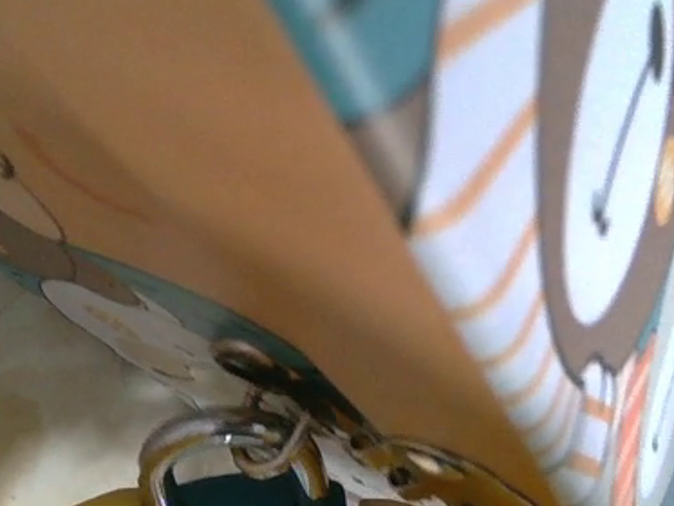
The depth at the surface at (609, 356) is 7 centimeters.
When the surface at (192, 374) and the surface at (299, 342) are compared by camera distance, the farther is the surface at (192, 374).
The range from the camera to the surface at (519, 472) is 6 centimeters.
